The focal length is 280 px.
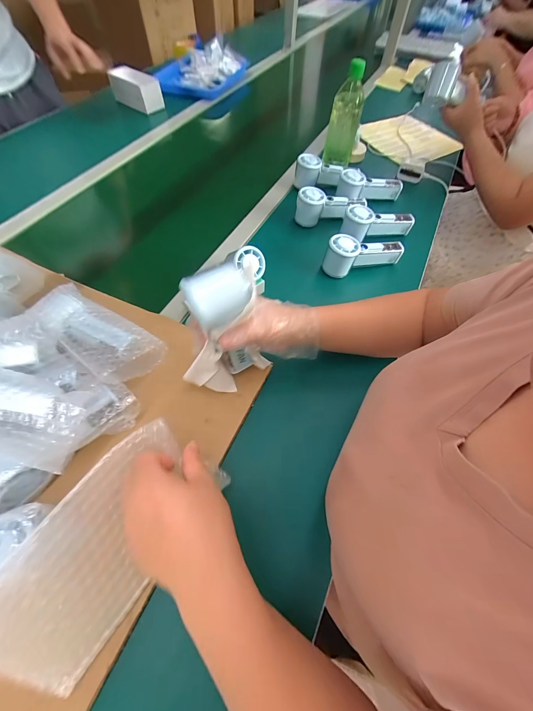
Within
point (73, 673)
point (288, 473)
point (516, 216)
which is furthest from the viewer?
point (516, 216)

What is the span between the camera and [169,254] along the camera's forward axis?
148.6cm

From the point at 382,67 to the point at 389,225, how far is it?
3.330ft

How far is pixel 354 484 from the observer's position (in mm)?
232

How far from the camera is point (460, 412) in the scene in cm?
21.7

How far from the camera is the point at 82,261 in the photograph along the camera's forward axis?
1281 millimetres

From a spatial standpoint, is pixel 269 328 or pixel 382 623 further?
pixel 269 328

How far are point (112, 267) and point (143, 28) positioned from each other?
110.8 cm

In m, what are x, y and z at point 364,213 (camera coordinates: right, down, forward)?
(0.190, -0.274, 0.541)

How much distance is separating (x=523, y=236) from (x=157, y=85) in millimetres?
1107

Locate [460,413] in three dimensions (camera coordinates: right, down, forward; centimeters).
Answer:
(15.0, 4.4, 21.7)

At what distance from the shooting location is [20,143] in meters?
0.803

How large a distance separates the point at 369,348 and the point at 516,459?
0.233 m

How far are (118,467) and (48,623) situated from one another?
12.5 centimetres

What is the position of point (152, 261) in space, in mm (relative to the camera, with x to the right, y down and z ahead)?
(-594, -489, 1458)

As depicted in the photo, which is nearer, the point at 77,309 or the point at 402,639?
the point at 402,639

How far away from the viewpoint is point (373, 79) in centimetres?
104.6

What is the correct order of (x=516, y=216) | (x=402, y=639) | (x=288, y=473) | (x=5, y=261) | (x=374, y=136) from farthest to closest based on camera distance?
(x=374, y=136) → (x=516, y=216) → (x=5, y=261) → (x=288, y=473) → (x=402, y=639)

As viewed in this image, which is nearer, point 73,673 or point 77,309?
point 73,673

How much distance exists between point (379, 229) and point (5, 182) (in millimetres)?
1008

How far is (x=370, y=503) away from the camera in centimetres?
21.5

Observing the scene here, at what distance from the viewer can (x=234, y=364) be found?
0.368 m

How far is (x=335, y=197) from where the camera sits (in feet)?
1.906
